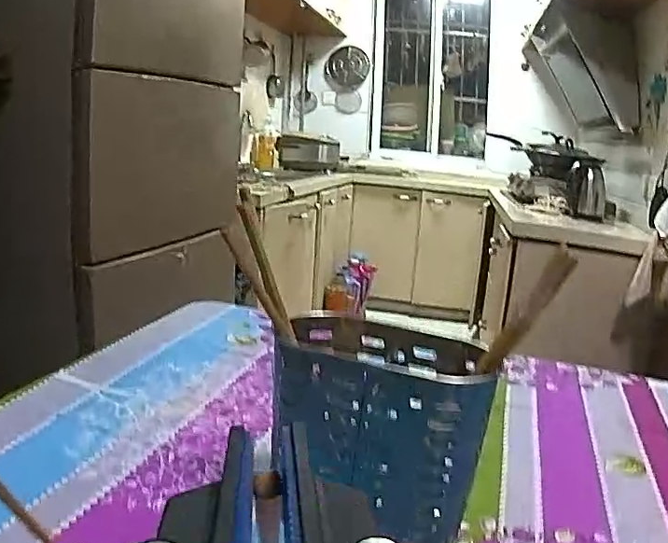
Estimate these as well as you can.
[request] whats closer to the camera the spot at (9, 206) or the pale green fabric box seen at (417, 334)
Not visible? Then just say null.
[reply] null
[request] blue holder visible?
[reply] Yes.
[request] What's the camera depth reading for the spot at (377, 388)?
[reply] 34.0 cm.
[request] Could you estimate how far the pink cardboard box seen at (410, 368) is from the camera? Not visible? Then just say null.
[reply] null
